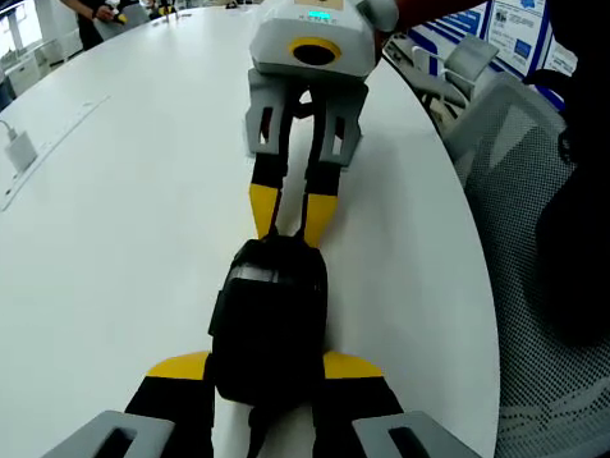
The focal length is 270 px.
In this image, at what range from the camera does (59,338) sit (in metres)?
0.135

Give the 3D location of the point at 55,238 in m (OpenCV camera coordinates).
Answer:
(-0.249, 0.010, 0.186)

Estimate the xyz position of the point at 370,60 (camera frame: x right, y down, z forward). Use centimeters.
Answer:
(4.0, -9.6, 13.1)

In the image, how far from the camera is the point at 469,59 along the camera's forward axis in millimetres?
1466

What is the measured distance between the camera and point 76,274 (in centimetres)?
17.1

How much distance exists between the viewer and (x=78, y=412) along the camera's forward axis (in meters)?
0.107

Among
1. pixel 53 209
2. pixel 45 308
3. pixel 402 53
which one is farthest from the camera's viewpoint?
pixel 402 53

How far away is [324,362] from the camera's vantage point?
3.92 inches

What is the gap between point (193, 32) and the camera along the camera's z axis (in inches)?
27.66

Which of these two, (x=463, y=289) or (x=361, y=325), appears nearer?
(x=361, y=325)

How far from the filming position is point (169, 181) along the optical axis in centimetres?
24.8

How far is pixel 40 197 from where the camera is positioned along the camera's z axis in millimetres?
212

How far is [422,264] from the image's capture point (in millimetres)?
227

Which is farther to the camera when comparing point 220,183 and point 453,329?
point 220,183

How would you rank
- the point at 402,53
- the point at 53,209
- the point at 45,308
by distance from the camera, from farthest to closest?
the point at 402,53
the point at 53,209
the point at 45,308

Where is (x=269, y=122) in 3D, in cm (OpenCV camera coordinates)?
(-2.5, -7.7, 18.4)

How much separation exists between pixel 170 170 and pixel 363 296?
22.6cm

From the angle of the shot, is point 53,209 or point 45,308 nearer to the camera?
point 45,308

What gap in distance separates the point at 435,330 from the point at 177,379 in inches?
7.54

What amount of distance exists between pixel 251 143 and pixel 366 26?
11.3 centimetres

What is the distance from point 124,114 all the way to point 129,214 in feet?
0.759

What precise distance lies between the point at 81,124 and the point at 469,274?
1.905 ft

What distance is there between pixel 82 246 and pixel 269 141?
0.197m
